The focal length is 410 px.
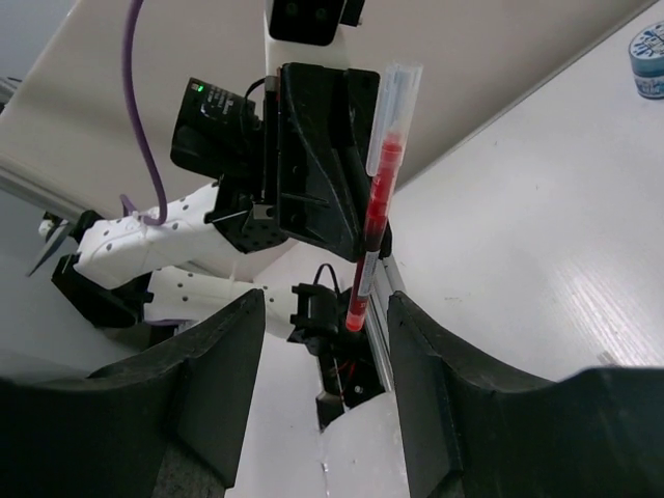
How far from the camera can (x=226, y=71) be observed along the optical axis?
601mm

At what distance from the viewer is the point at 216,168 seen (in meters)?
0.311

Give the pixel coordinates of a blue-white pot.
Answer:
[649, 47]

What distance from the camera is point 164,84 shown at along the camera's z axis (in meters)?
0.598

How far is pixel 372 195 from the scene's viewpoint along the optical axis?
0.174m

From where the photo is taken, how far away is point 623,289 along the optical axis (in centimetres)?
45.4

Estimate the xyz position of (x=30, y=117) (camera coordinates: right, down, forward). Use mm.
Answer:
(-465, -192, 603)

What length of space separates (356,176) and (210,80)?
1.592ft

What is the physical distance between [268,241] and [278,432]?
1.458ft

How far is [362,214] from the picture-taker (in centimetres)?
20.2

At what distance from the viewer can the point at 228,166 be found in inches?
12.28

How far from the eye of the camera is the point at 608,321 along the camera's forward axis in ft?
1.475

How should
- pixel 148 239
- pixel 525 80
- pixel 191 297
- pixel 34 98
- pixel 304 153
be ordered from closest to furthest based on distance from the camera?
pixel 304 153
pixel 148 239
pixel 191 297
pixel 34 98
pixel 525 80

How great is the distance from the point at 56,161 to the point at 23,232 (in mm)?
2181

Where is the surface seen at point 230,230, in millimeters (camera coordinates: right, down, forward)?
(-103, -14, 379)

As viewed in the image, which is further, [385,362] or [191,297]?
[385,362]

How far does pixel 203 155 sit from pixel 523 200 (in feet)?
1.541

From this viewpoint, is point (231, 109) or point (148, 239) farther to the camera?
point (148, 239)
